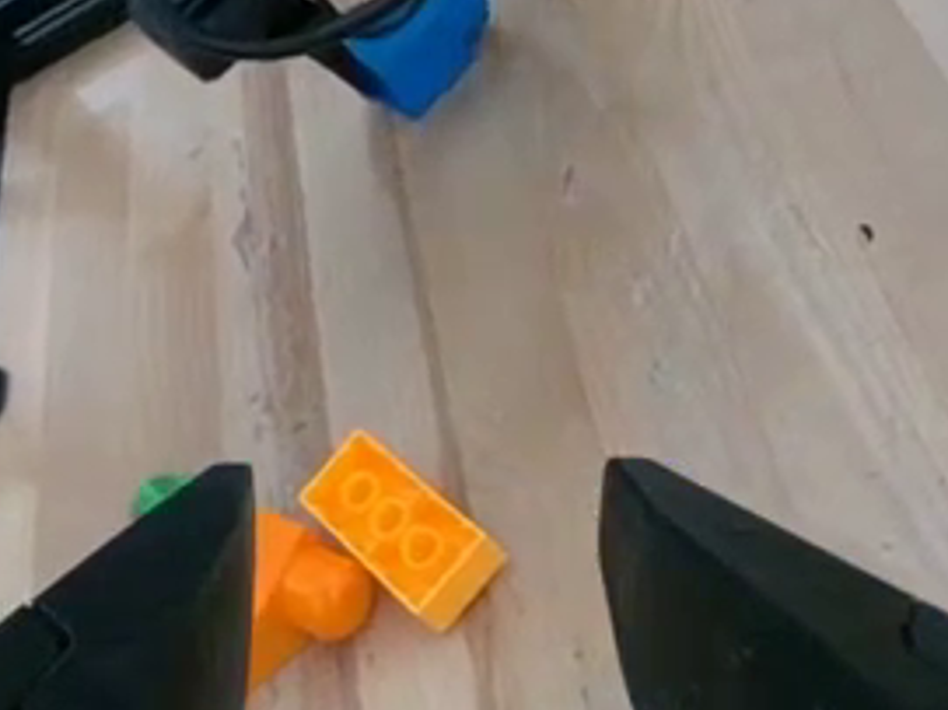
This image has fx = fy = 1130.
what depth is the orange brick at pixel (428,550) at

Around 349 millimeters.

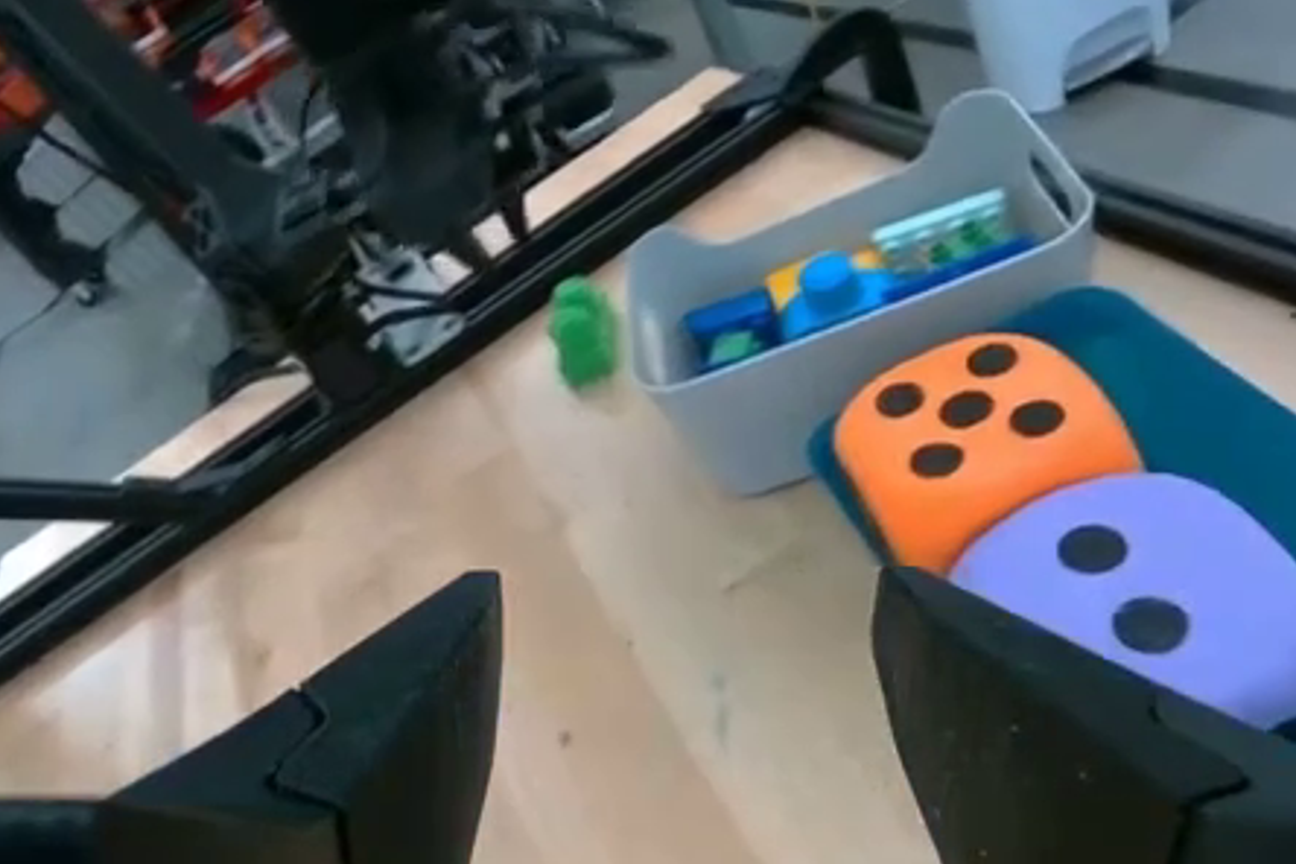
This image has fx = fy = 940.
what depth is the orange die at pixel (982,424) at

Around 301 millimeters.

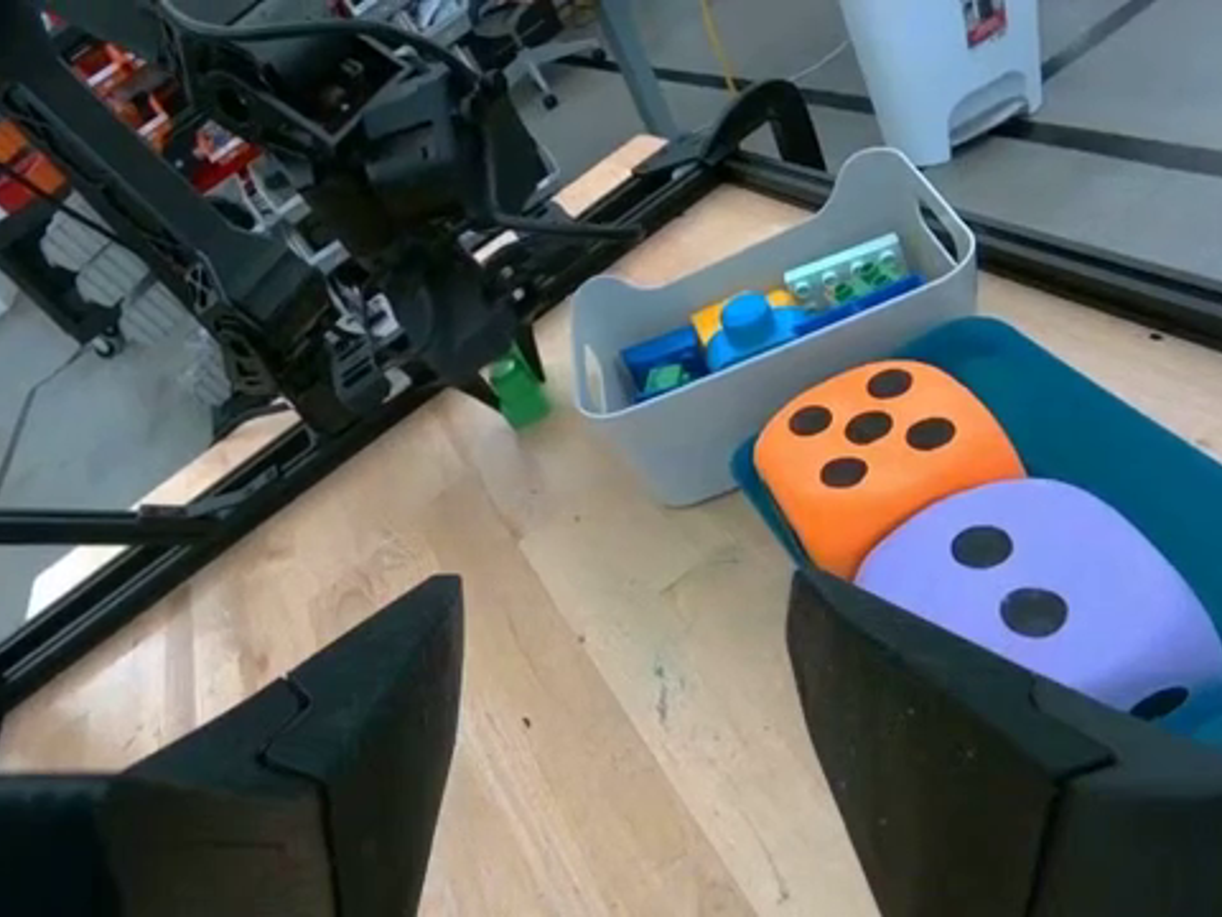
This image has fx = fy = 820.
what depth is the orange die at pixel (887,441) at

Around 299 millimeters.

